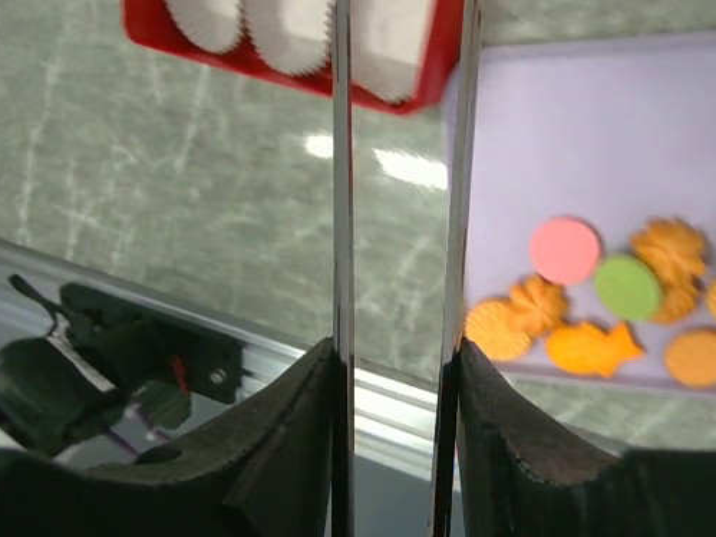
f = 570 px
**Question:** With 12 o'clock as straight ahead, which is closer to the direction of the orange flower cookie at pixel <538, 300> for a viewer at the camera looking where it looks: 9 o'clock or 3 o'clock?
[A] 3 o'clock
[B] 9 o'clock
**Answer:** [A]

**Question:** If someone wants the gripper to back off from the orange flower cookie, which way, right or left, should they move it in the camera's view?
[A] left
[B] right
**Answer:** [A]

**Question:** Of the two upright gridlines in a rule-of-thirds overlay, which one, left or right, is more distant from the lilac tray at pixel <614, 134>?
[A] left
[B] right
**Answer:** [A]

